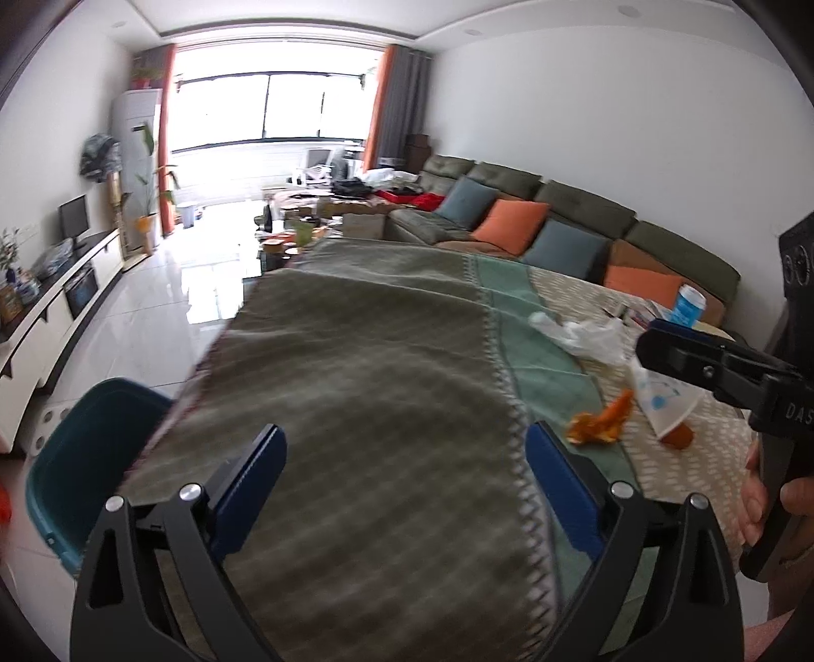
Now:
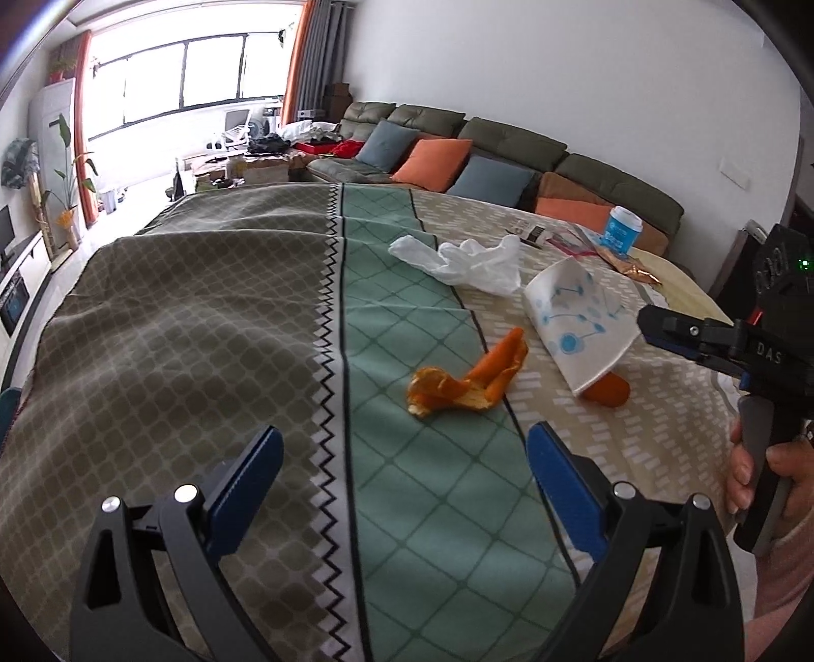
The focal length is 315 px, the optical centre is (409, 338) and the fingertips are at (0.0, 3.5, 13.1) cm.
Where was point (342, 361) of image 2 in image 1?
[525, 406]
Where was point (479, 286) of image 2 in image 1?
[597, 358]
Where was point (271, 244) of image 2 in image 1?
[442, 306]
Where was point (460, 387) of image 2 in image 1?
[598, 427]
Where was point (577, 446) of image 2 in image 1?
[661, 471]
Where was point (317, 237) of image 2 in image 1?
[475, 305]
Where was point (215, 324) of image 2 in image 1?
[426, 368]
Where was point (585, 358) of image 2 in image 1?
[666, 413]
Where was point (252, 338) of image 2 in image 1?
[463, 383]
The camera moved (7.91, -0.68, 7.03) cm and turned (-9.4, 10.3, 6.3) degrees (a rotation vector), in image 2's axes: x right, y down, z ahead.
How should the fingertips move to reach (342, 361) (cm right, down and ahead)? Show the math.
In image 1: (525, 406)
Lens distortion: too large to triangulate
Depth by eye ≈ 16.0 cm
Right of the camera = (x - centre x) × depth / focal length = (342 - 409) × 16.0 / 315 = -3.4 cm
Down from the camera = (y - centre y) × depth / focal length = (361 - 338) × 16.0 / 315 = 1.2 cm
Offset = (right, down, depth) - fingertips = (-3.4, 1.2, 16.0) - (0.0, 3.5, 13.1) = (-3.4, -2.3, 2.9) cm
Between the fingers? no
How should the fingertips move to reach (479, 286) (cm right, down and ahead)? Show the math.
In image 1: (597, 358)
Lens distortion: too large to triangulate
Depth by eye ≈ 21.9 cm
Right of the camera ≈ 5.0 cm
Down from the camera ≈ -3.7 cm
Offset = (right, down, depth) - fingertips = (5.0, -3.7, 21.9) - (0.0, 3.5, 13.1) = (5.0, -7.2, 8.8) cm
Between the fingers? no
